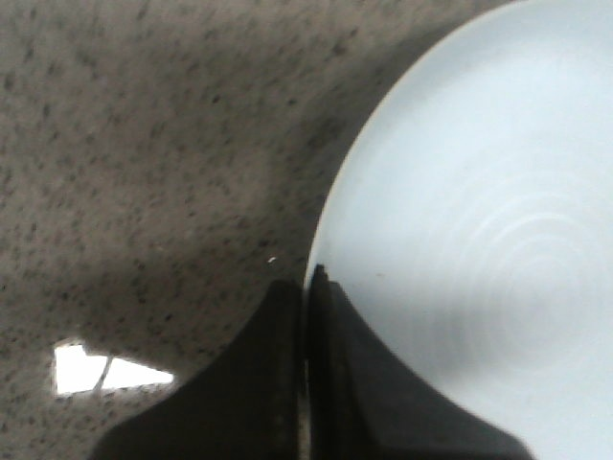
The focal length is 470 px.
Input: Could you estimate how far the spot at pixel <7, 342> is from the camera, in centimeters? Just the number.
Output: 14.2
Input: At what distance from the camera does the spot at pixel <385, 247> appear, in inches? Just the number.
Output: 6.1
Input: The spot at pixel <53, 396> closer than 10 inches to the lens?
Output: yes
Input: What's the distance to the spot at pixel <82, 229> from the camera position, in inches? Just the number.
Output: 5.8
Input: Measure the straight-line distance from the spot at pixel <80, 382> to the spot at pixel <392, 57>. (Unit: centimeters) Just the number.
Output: 14.7
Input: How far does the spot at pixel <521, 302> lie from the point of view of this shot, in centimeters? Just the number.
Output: 16.8
